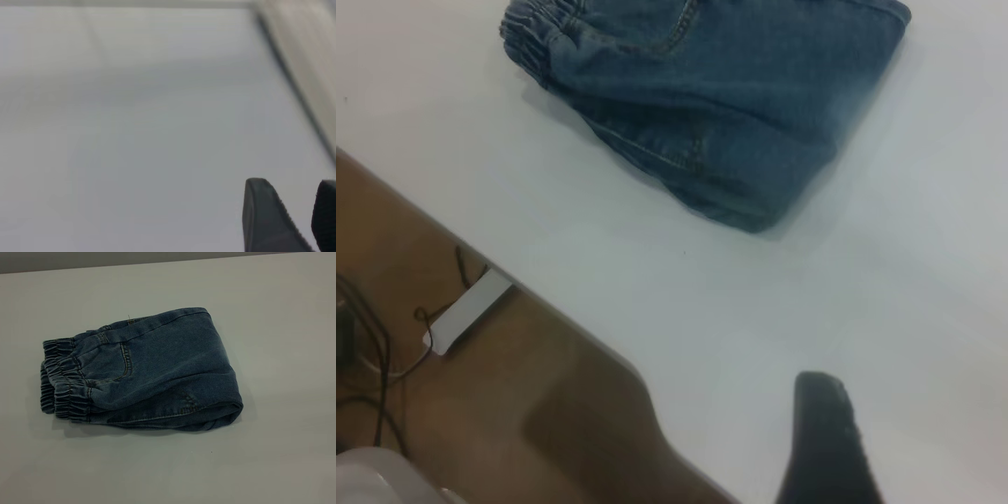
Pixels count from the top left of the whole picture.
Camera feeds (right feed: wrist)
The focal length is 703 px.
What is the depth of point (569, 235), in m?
0.48
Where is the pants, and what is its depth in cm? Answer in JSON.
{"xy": [719, 75], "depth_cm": 46.9}
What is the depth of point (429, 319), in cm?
150.1
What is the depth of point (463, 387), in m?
1.41
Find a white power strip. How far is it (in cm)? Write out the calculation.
Location: (466, 309)
Opposite edges: (456, 301), (475, 321)
Span in the image = sqrt((475 - 456)^2 + (321 - 301)^2) = 28 px
True span: about 5.9 cm
Depth = focal length * true span / span in the image = 703 * 5.9 / 28 = 148.1 cm
